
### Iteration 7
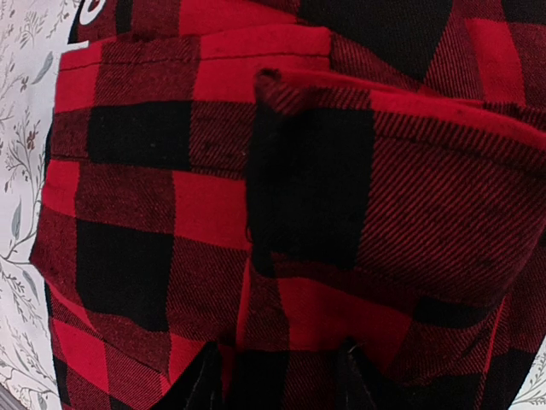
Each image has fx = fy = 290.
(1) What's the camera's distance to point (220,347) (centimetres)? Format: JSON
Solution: {"result_cm": 8.9}
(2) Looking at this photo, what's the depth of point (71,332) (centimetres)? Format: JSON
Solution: {"result_cm": 12.7}
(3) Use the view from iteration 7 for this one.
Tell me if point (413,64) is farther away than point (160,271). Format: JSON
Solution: {"result": false}

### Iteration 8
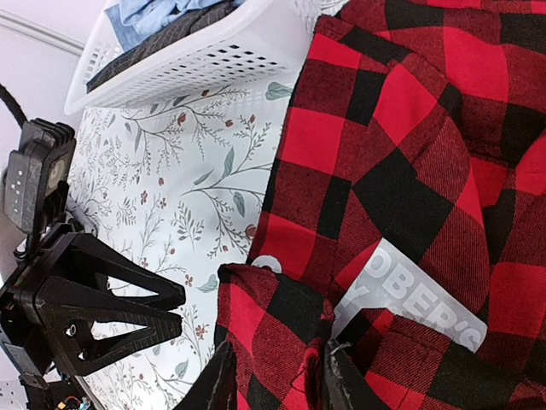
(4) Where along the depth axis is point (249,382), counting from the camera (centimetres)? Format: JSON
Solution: {"result_cm": 15.6}
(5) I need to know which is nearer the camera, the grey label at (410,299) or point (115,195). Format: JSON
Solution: {"result": "grey label at (410,299)"}

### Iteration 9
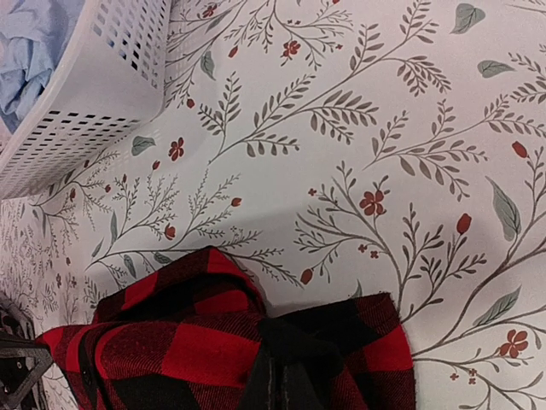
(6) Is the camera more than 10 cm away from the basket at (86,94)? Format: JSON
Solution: {"result": true}
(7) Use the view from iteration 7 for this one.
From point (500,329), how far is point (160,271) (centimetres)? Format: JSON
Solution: {"result_cm": 11.6}
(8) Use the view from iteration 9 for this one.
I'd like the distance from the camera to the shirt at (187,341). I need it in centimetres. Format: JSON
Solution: {"result_cm": 10.4}
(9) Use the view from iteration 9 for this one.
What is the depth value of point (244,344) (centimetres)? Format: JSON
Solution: {"result_cm": 10.1}
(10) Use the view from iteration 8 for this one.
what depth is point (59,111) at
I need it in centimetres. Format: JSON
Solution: {"result_cm": 55.6}
